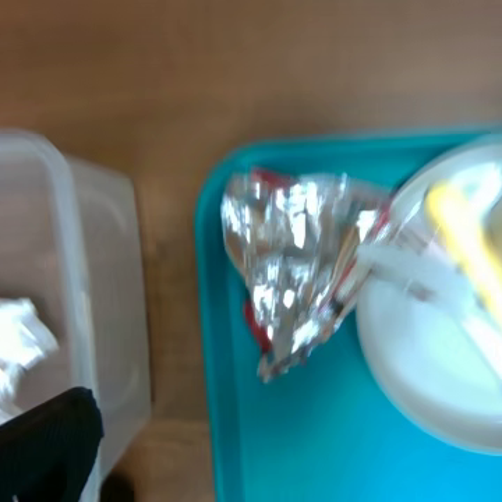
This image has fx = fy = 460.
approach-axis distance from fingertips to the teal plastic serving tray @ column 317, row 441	0.141m
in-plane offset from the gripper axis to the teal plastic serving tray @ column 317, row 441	right: 0.003m, then down: 0.170m
